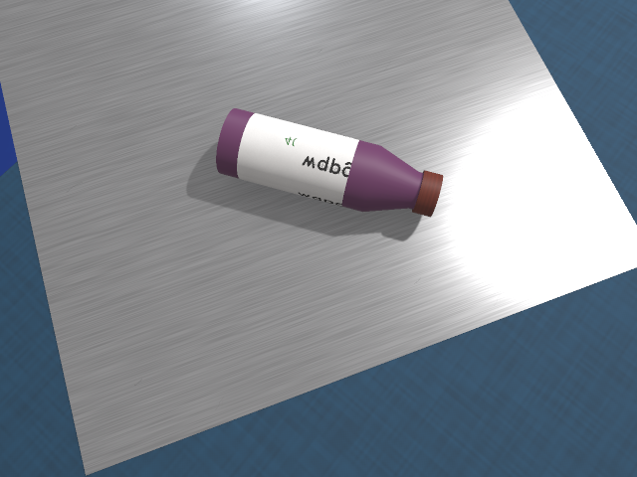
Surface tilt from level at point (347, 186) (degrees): 46
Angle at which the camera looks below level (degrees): 73
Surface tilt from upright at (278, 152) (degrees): 69
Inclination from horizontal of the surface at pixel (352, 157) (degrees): 3
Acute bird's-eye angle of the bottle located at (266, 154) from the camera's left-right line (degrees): 16
